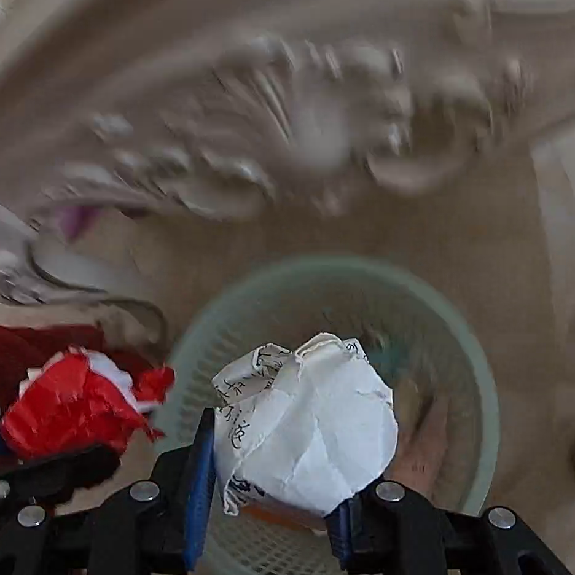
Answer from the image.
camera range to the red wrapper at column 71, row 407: 12.5 cm
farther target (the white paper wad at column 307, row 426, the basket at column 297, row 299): the basket
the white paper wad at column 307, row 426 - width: 4.9 cm
